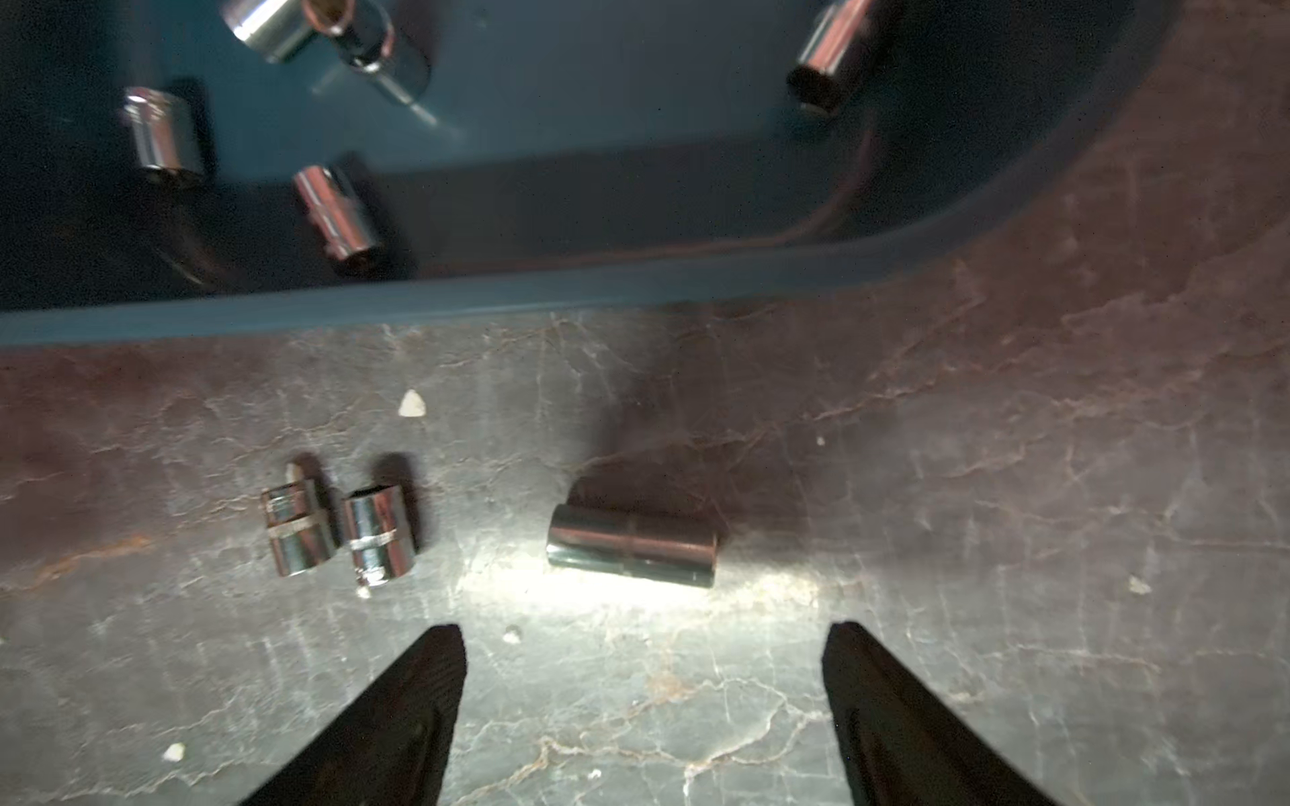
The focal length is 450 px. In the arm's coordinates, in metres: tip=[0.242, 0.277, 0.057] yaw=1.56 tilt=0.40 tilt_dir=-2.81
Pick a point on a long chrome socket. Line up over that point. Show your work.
Long chrome socket: pixel (633, 549)
Spot straight below the gripper: (655, 572)
Offset right in the picture ≈ -0.006 m
Offset up in the picture ≈ 0.006 m
Picture right, in the arm's axes = (cos(yaw), sin(yaw)) = (cos(1.56), sin(1.56)) = (0.011, 1.000)
Picture up, in the arm's axes = (-sin(yaw), cos(yaw)) = (-1.000, 0.011)
Move = offset right × picture right + offset up × picture up = -0.006 × (0.011, 1.000) + 0.006 × (-1.000, 0.011) = (-0.006, -0.006) m
Goal = tip + move = (0.242, 0.277) + (-0.006, -0.006) = (0.236, 0.271) m
Length of the move = √((-0.006)² + (-0.006)²) = 0.008 m
Lined up before moving (within 0.02 m)? 0.008 < 0.02, so yes
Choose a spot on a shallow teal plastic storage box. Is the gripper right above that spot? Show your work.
Shallow teal plastic storage box: pixel (488, 296)
Spot straight below the gripper: (655, 572)
Offset right in the picture ≈ -0.021 m
Offset up in the picture ≈ 0.067 m
Picture right, in the arm's axes = (cos(yaw), sin(yaw)) = (cos(1.56), sin(1.56)) = (0.011, 1.000)
Picture up, in the arm's axes = (-sin(yaw), cos(yaw)) = (-1.000, 0.011)
Move = offset right × picture right + offset up × picture up = -0.021 × (0.011, 1.000) + 0.067 × (-1.000, 0.011) = (-0.067, -0.020) m
Goal = tip + move = (0.242, 0.277) + (-0.067, -0.020) = (0.175, 0.257) m
Length of the move = √((-0.067)² + (-0.020)²) = 0.070 m
Lined up (within 0.02 m)? 0.070 ≥ 0.02, so no
